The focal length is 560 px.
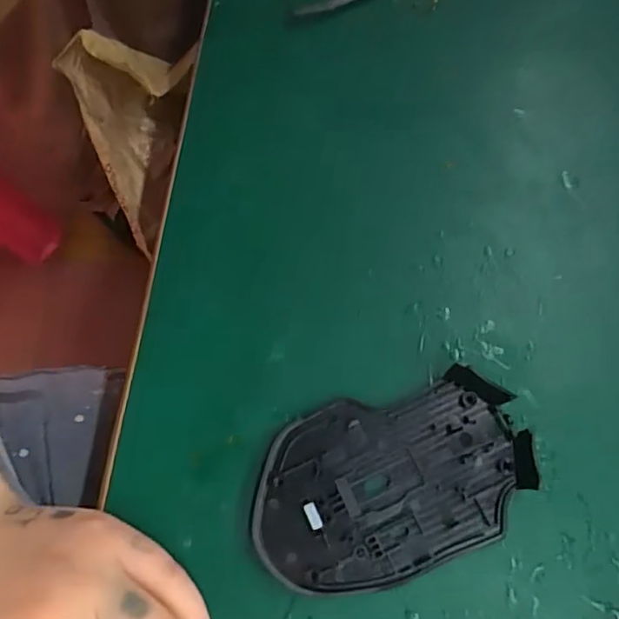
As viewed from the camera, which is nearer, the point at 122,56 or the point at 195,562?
the point at 195,562

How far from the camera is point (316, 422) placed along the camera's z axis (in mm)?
240

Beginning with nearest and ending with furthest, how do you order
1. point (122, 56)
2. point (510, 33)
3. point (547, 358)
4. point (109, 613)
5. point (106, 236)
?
1. point (109, 613)
2. point (547, 358)
3. point (510, 33)
4. point (122, 56)
5. point (106, 236)

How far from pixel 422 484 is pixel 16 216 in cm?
96.2

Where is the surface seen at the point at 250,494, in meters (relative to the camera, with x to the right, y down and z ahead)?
(-0.025, 0.078, 0.235)

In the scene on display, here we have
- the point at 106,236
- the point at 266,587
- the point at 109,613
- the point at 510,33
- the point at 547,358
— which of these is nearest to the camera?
the point at 109,613

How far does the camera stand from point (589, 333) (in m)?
0.250

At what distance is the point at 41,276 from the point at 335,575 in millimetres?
1113

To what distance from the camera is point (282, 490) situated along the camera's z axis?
232mm

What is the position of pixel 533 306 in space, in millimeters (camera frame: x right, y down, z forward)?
(103, -1, 256)

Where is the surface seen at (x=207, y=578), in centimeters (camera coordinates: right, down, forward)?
(-4.2, 11.0, 22.8)

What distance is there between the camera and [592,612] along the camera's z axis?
21.9cm

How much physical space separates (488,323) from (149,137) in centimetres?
49.8

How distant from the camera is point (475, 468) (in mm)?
234

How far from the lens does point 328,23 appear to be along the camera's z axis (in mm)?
301

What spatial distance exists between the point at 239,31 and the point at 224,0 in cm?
1.9

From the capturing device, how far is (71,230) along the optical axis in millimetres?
1072

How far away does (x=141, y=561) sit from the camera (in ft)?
0.684

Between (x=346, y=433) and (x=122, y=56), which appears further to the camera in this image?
(x=122, y=56)

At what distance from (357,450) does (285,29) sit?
226 millimetres

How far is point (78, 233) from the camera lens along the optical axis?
1.075 m

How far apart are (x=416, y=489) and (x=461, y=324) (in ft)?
0.247
